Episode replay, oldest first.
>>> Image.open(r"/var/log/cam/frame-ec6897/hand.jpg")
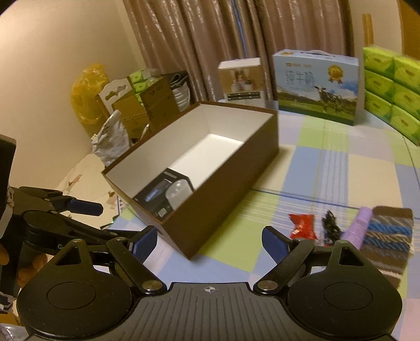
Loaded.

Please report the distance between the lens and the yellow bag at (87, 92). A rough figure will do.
119 cm
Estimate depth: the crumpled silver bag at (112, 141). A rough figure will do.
110 cm
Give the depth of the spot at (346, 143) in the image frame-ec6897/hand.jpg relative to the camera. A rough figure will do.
44 cm
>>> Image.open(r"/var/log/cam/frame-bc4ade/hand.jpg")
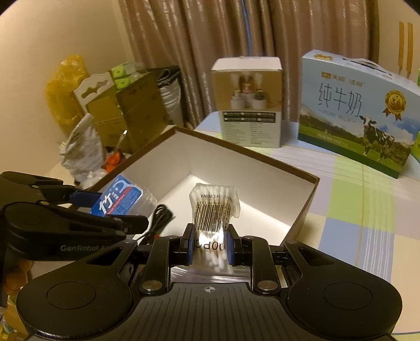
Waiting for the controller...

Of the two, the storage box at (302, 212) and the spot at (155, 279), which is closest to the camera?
The spot at (155, 279)
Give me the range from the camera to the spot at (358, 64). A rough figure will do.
26 cm
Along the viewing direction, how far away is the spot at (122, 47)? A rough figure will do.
141 cm
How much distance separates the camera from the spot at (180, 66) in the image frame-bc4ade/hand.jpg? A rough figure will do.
131 cm
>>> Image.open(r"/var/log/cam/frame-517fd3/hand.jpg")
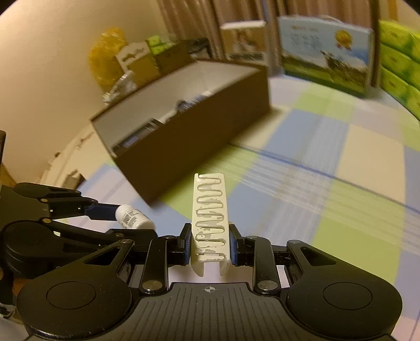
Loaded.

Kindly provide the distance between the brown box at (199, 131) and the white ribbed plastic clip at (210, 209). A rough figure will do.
21 cm
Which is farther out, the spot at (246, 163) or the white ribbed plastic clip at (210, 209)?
The spot at (246, 163)
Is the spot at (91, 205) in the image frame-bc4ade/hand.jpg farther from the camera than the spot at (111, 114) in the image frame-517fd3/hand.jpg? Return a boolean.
False
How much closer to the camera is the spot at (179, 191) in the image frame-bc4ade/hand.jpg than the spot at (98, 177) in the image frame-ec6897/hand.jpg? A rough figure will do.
79 cm
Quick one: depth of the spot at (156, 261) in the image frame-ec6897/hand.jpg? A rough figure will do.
33 cm
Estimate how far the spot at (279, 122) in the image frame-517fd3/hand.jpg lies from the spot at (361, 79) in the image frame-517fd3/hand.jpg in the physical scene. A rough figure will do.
29 cm
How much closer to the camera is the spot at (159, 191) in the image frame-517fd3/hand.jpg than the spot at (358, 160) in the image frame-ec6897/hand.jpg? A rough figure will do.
6 cm
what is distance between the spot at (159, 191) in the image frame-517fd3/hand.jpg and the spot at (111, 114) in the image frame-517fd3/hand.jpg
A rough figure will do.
25 cm
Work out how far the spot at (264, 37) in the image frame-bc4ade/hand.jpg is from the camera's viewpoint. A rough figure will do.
96 cm
